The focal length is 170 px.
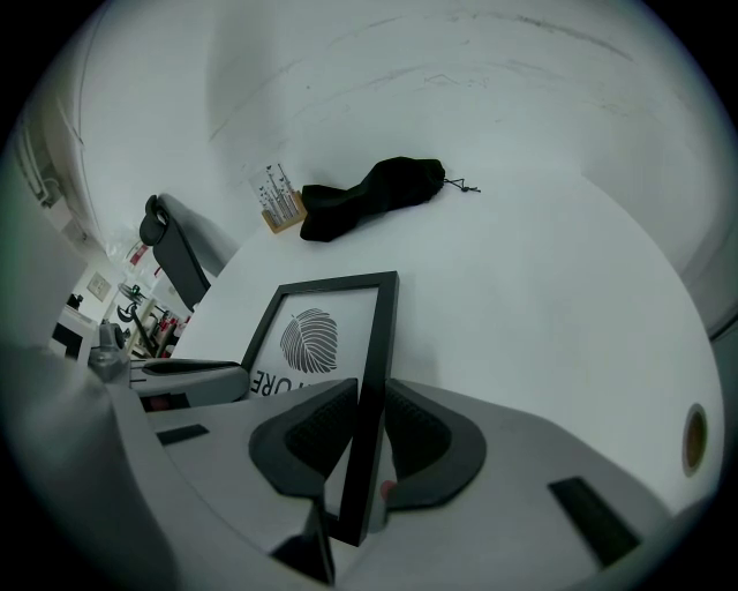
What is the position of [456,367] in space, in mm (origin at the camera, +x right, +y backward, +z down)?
(62, -112, 55)

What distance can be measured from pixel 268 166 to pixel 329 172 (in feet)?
0.455

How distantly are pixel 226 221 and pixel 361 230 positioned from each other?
2.021 ft

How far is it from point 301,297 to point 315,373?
3.02 inches

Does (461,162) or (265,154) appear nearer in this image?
(461,162)

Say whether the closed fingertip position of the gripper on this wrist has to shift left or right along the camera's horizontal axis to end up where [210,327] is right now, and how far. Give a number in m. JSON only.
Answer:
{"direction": "left", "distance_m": 0.289}

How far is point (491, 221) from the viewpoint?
7.23 inches

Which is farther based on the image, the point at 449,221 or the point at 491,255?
the point at 449,221

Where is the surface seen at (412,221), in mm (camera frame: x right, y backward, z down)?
(59, -229, -97)

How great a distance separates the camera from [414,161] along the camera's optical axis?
238mm

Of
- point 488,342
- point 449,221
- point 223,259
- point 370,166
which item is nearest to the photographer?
point 488,342

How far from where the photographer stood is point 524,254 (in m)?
0.143

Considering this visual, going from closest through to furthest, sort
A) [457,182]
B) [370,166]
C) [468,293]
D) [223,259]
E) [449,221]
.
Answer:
1. [468,293]
2. [449,221]
3. [457,182]
4. [370,166]
5. [223,259]

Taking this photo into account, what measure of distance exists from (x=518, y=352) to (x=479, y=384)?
39 mm

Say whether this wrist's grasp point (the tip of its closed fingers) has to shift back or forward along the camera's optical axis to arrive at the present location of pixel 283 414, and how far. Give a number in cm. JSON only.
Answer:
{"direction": "back", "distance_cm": 4.5}

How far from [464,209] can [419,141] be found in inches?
7.38

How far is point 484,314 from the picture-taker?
4.96 inches

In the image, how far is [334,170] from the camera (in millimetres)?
345

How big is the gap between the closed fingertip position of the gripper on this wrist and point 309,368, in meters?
0.050

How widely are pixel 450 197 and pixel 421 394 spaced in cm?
27.0

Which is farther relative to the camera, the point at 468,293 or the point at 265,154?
the point at 265,154

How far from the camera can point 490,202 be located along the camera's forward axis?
0.670 feet

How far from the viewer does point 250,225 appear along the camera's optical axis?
1.705 ft

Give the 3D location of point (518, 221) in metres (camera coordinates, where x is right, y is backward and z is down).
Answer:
(0.186, -0.170, -0.087)

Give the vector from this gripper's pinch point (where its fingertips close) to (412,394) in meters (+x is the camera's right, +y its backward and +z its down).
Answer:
(0.030, 0.022, 0.003)

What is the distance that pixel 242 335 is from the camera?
0.677 feet

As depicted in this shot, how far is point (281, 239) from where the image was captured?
0.345 m
